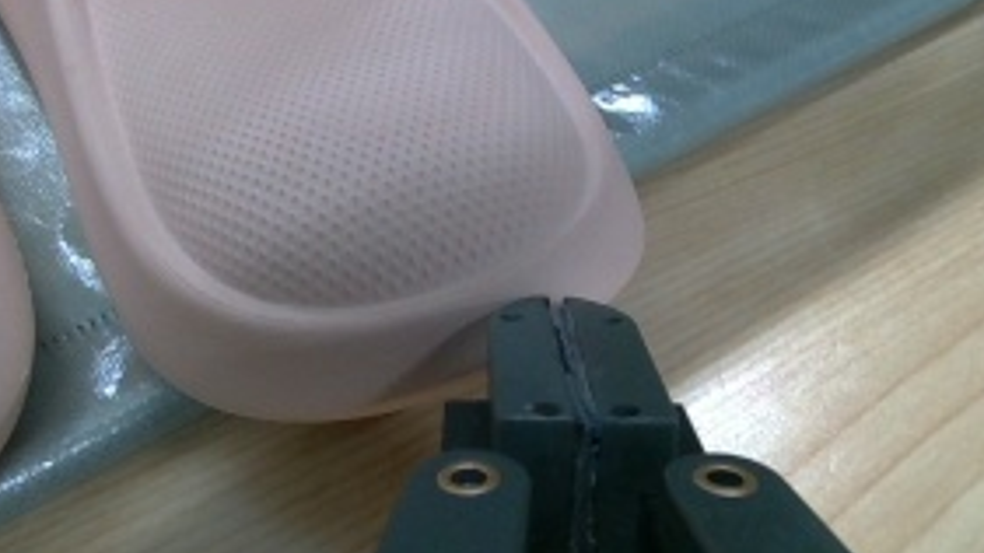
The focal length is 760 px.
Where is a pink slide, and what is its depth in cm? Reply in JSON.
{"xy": [348, 173], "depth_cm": 11.2}
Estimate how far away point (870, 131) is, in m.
0.18
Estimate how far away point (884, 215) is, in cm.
16.9
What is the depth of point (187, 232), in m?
0.11
